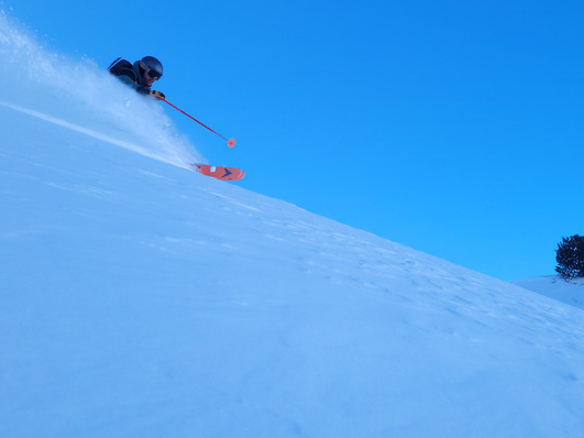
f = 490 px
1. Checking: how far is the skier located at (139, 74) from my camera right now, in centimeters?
Roughly 491.7 centimeters.
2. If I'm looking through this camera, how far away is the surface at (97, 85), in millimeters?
Roughly 4965 millimeters.
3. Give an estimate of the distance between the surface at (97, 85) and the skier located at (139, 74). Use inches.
Roughly 18.0 inches.
